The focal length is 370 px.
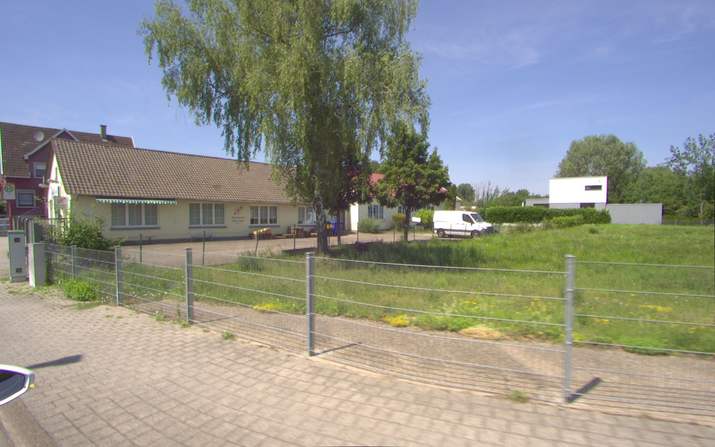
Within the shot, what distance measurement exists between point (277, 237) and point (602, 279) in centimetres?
2241

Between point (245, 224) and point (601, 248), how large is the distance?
2439cm

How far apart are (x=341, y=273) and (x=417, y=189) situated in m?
13.0

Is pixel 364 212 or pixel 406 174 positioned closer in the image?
pixel 406 174

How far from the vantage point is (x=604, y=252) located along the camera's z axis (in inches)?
761

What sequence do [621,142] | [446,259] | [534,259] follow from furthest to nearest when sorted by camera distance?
[621,142] > [534,259] > [446,259]

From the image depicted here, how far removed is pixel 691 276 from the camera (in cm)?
1202

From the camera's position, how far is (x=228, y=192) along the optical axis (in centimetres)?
2788

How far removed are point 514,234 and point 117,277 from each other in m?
28.6

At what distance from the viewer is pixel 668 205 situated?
59.9 metres

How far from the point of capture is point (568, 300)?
7012mm

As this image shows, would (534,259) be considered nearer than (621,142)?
Yes

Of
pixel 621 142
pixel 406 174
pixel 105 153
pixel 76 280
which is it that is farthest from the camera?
pixel 621 142

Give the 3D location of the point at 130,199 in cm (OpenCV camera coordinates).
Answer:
(-1411, -187, 2268)

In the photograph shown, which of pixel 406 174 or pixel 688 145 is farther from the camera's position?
pixel 688 145

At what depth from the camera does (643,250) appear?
68.3 ft

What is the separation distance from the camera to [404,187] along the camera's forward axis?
27.6 meters

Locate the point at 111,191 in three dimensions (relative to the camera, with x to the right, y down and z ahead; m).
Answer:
(-14.91, -2.28, 22.10)

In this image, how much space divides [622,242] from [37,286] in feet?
104

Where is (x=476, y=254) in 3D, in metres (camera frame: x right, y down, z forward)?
(5.90, 1.16, 18.16)

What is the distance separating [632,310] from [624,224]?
53099 millimetres

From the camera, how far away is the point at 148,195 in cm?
2329

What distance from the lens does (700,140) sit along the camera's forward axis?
2146 inches
